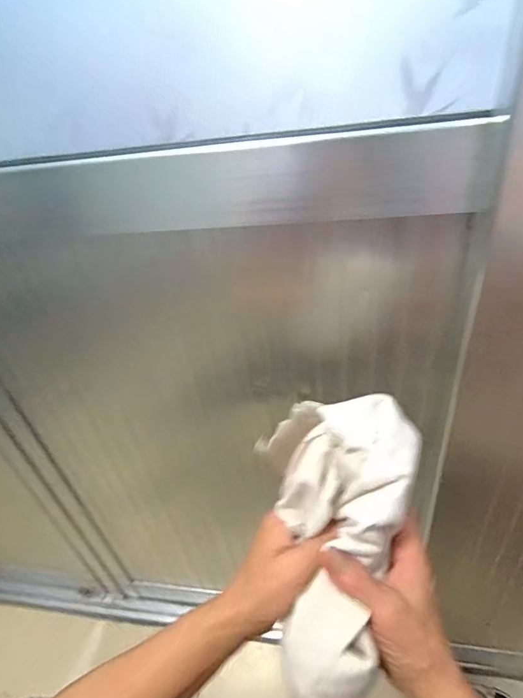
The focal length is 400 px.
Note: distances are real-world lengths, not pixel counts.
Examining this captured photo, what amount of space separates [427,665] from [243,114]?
1.330 feet

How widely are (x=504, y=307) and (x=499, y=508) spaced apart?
0.913ft

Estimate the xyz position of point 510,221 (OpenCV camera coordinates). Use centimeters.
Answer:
(17.5, -8.9, 27.8)

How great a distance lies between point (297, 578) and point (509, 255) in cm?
27.7

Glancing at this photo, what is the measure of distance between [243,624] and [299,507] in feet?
0.27

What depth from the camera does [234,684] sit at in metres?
0.75

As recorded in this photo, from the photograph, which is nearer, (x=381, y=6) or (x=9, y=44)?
(x=381, y=6)

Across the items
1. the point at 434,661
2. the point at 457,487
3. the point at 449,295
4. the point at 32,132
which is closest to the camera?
the point at 434,661

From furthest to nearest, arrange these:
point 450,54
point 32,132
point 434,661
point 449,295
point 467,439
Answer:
point 32,132 > point 467,439 > point 449,295 > point 450,54 > point 434,661

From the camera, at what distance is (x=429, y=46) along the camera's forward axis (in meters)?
0.28

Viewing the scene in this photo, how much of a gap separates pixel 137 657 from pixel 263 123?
398 mm

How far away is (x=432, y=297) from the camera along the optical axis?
0.37 metres

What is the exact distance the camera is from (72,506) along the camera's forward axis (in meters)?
0.77

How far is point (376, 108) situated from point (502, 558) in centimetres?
56.1

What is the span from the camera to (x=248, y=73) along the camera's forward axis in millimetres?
308

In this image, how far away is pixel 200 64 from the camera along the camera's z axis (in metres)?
0.31

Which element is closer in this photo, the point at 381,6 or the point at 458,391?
the point at 381,6

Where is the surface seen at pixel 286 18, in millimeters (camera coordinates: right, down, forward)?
(18, -232, 286)

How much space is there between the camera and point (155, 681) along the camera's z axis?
257 mm

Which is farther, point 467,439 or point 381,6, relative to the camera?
point 467,439

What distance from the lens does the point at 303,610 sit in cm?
25.5

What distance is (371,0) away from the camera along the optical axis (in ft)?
0.90

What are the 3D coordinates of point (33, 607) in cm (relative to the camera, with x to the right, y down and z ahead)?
(-50.5, 57.5, 89.0)
